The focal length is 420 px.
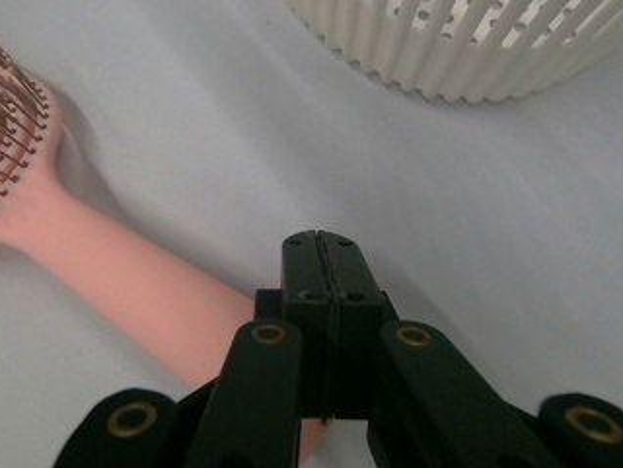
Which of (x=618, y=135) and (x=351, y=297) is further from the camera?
(x=618, y=135)

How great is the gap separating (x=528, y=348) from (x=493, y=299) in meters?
0.016

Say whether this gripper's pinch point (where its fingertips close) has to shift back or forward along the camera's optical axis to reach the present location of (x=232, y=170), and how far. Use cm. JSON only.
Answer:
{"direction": "forward", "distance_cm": 2.4}

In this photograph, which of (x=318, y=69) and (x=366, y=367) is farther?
(x=318, y=69)

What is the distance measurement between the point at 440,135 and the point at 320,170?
0.136 feet

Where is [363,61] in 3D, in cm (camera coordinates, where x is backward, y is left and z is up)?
(-14.0, -1.7, 5.6)

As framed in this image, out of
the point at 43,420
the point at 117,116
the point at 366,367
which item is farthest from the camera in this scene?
the point at 117,116

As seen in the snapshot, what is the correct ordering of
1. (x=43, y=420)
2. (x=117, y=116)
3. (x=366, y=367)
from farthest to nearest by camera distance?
(x=117, y=116)
(x=43, y=420)
(x=366, y=367)

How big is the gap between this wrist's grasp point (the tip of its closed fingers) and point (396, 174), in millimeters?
46

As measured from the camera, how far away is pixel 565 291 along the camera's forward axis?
13.1 cm

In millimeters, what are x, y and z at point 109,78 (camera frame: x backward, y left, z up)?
(-144, 72, 55)

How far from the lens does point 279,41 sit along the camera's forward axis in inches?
5.91

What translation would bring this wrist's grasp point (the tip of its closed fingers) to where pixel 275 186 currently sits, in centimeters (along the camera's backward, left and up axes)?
(-2.3, 1.0, 2.2)

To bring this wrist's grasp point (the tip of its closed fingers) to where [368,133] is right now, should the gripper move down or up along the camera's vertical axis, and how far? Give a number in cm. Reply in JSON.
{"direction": "up", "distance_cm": 4.0}

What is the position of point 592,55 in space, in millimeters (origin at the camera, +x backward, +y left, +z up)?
(-131, -82, 52)

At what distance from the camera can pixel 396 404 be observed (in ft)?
0.213

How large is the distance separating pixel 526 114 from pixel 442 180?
0.038m

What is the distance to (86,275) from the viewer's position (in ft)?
0.340

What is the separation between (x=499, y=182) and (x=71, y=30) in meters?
0.160

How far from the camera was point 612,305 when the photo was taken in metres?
0.130

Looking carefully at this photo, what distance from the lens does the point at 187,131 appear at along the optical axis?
0.458ft

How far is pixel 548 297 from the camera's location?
0.426 ft

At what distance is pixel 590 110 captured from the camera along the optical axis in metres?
0.147

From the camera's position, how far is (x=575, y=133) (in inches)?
5.70

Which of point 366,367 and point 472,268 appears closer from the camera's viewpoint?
point 366,367

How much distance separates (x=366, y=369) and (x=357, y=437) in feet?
0.127
